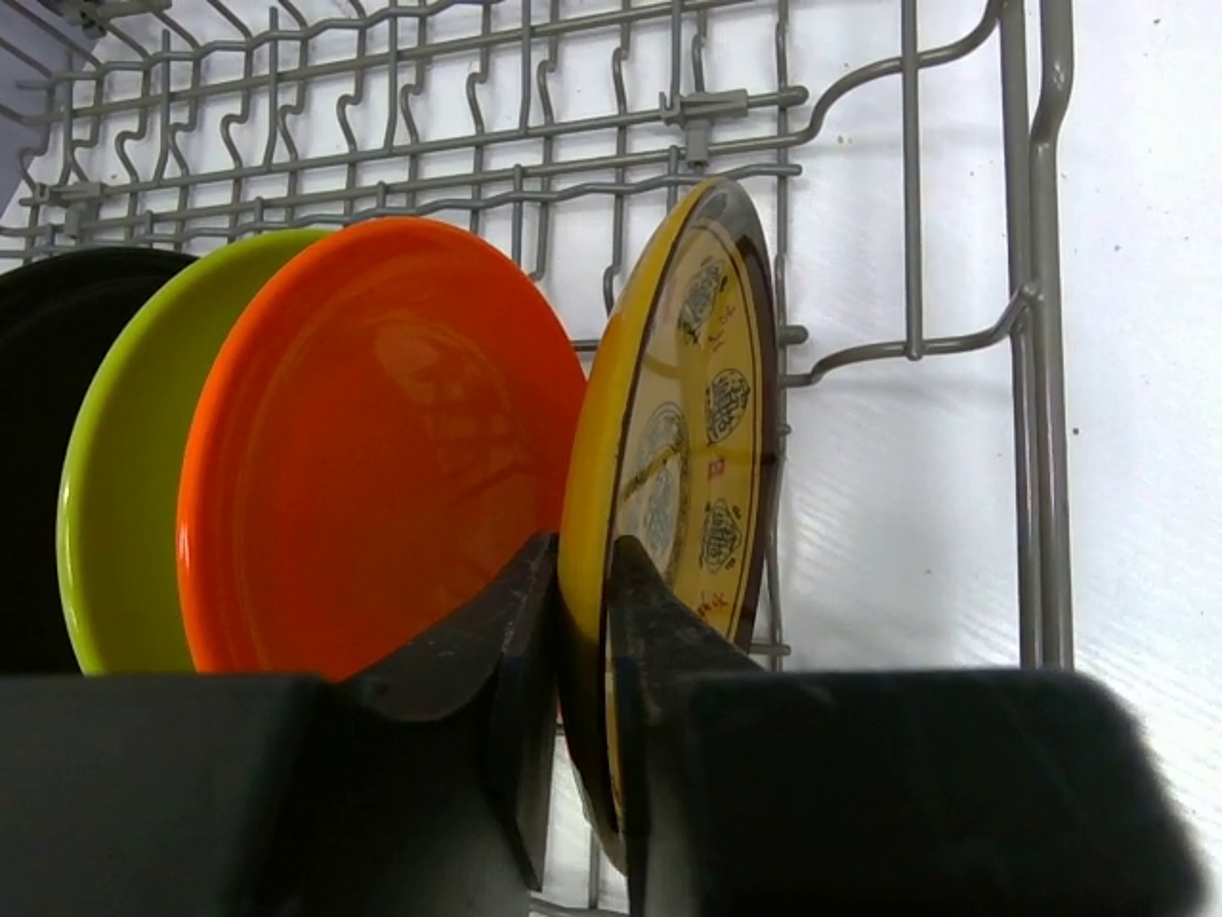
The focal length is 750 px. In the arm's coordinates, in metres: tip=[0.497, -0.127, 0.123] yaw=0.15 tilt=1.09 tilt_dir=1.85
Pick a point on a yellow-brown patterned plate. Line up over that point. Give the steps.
Yellow-brown patterned plate: at (673, 469)
Spot straight below the gripper: (677, 573)
Gap right in the picture ≈ 0.011 m
Gap up in the picture ≈ 0.024 m
Picture right, in the arm's axes = (cos(yaw), sin(yaw)) = (cos(0.15), sin(0.15)) = (0.989, 0.149)
Picture up, in the arm's axes = (-sin(yaw), cos(yaw)) = (-0.149, 0.989)
Move = gap right × picture right + gap up × picture up = 0.011 × (0.989, 0.149) + 0.024 × (-0.149, 0.989) = (0.007, 0.025) m
Goal = tip + move = (0.497, -0.127) + (0.007, 0.025) = (0.504, -0.102) m
Distance to move = √(0.007² + 0.025²) = 0.026 m
Lined up to begin with (within 0.02 m)? 0.026 ≥ 0.02, so no
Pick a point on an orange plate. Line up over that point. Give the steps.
Orange plate: at (379, 444)
Spot straight below the gripper: (677, 573)
Gap right in the picture ≈ -0.053 m
Gap up in the picture ≈ 0.027 m
Picture right, in the arm's axes = (cos(yaw), sin(yaw)) = (cos(0.15), sin(0.15)) = (0.989, 0.149)
Picture up, in the arm's axes = (-sin(yaw), cos(yaw)) = (-0.149, 0.989)
Move = gap right × picture right + gap up × picture up = -0.053 × (0.989, 0.149) + 0.027 × (-0.149, 0.989) = (-0.056, 0.019) m
Goal = tip + move = (0.497, -0.127) + (-0.056, 0.019) = (0.441, -0.108) m
Distance to move = √((-0.056)² + 0.019²) = 0.059 m
Lined up to begin with (within 0.02 m)? 0.059 ≥ 0.02, so no
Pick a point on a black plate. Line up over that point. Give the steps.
Black plate: at (65, 304)
Spot straight below the gripper: (677, 573)
Gap right in the picture ≈ -0.132 m
Gap up in the picture ≈ 0.064 m
Picture right, in the arm's axes = (cos(yaw), sin(yaw)) = (cos(0.15), sin(0.15)) = (0.989, 0.149)
Picture up, in the arm's axes = (-sin(yaw), cos(yaw)) = (-0.149, 0.989)
Move = gap right × picture right + gap up × picture up = -0.132 × (0.989, 0.149) + 0.064 × (-0.149, 0.989) = (-0.140, 0.044) m
Goal = tip + move = (0.497, -0.127) + (-0.140, 0.044) = (0.357, -0.083) m
Distance to move = √((-0.140)² + 0.044²) = 0.147 m
Lined up to begin with (within 0.02 m)? 0.147 ≥ 0.02, so no
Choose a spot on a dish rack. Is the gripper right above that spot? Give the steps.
Dish rack: at (155, 81)
Spot straight below the gripper: (677, 573)
Gap right in the picture ≈ -0.239 m
Gap up in the picture ≈ 0.231 m
Picture right, in the arm's axes = (cos(yaw), sin(yaw)) = (cos(0.15), sin(0.15)) = (0.989, 0.149)
Picture up, in the arm's axes = (-sin(yaw), cos(yaw)) = (-0.149, 0.989)
Move = gap right × picture right + gap up × picture up = -0.239 × (0.989, 0.149) + 0.231 × (-0.149, 0.989) = (-0.271, 0.193) m
Goal = tip + move = (0.497, -0.127) + (-0.271, 0.193) = (0.226, 0.066) m
Distance to move = √((-0.271)² + 0.193²) = 0.333 m
Lined up (within 0.02 m)? 0.333 ≥ 0.02, so no
